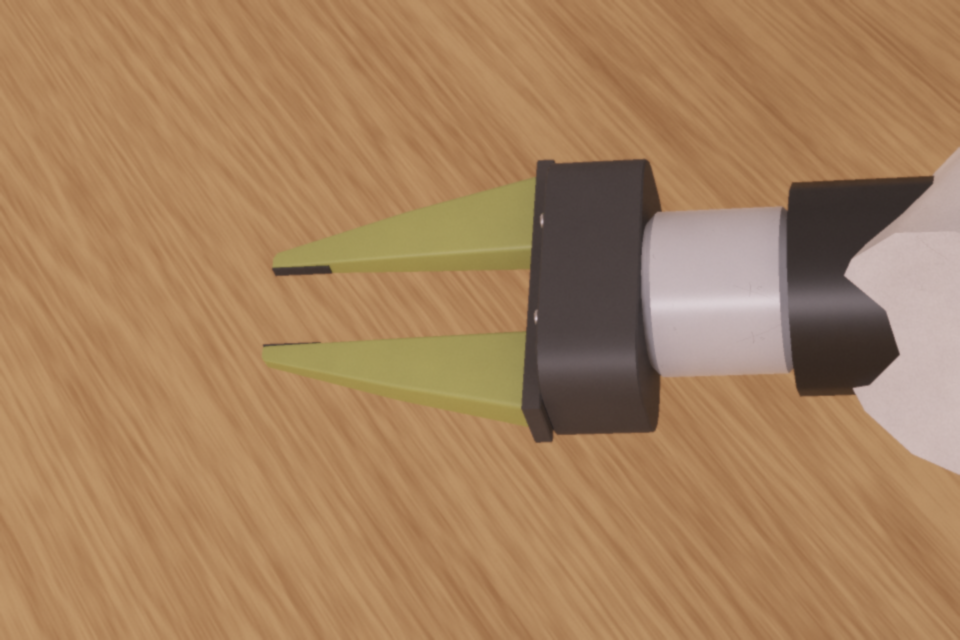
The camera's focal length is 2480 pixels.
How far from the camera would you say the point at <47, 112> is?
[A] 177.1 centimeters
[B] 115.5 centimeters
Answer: [B] 115.5 centimeters
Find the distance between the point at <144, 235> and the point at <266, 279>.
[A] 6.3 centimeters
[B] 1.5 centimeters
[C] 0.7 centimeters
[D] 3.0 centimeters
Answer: [A] 6.3 centimeters
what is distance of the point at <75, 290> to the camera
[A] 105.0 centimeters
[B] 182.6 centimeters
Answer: [A] 105.0 centimeters
